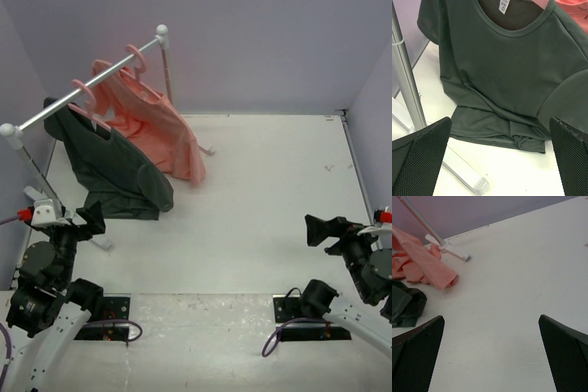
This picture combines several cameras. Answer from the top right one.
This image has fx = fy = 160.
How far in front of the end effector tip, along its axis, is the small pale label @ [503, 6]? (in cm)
25.2 cm
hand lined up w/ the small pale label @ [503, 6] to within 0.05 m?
yes
